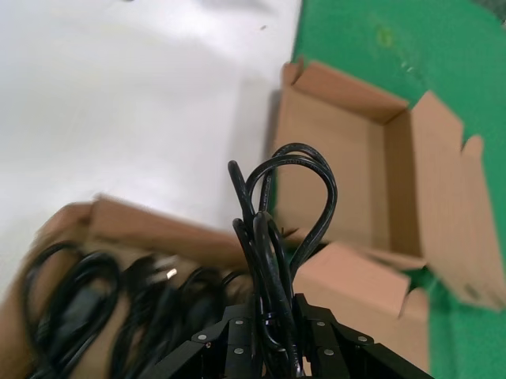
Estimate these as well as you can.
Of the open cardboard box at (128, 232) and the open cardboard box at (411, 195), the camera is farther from the open cardboard box at (411, 195).
